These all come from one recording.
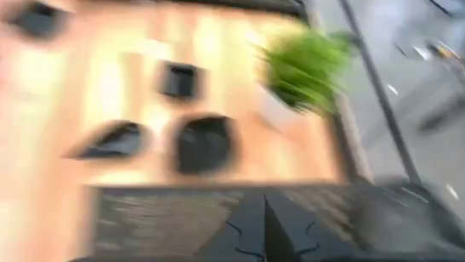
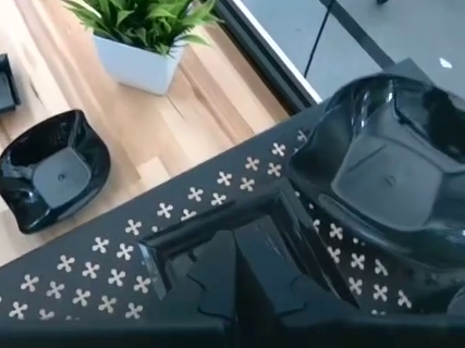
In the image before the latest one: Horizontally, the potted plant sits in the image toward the right.
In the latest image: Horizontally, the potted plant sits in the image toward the left.
